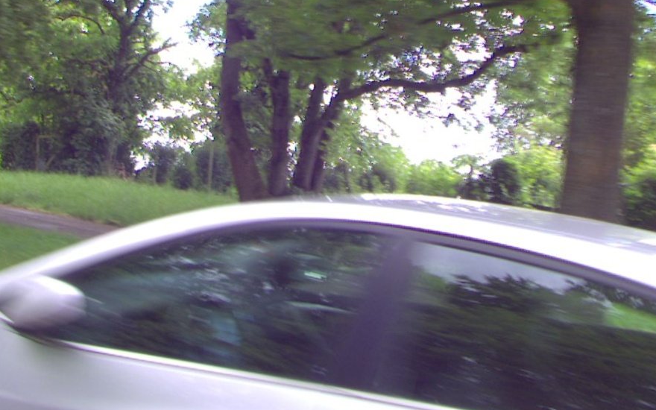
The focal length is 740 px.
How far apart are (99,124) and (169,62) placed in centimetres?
1010

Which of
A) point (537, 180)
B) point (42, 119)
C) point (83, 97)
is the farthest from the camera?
point (42, 119)

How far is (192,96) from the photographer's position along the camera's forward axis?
1354 inches

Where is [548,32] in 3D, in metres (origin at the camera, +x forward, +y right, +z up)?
(10.67, 3.11, 2.38)

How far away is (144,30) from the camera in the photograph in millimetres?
26278

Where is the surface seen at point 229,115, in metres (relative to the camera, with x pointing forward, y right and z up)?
(16.18, -2.23, 1.93)

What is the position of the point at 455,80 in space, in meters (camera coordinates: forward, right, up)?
(14.54, 2.45, 2.35)

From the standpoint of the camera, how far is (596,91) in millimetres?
5585

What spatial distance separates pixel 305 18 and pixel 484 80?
22.9 feet

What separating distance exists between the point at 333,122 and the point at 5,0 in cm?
941

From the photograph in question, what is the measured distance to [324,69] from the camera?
7955 mm

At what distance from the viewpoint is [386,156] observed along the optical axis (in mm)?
24948

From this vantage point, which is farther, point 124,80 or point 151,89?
point 151,89

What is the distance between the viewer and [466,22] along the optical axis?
7217 mm

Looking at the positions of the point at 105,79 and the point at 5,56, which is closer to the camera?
the point at 5,56

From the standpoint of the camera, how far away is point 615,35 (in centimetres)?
552

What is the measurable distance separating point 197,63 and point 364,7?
2842 cm

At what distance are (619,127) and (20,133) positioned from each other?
26.0 meters

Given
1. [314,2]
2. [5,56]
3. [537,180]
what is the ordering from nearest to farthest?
[314,2]
[5,56]
[537,180]

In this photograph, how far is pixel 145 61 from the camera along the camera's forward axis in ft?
87.1

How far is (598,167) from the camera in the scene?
5.55 metres

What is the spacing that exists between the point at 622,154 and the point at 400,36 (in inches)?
82.4

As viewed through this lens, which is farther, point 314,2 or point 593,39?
point 314,2
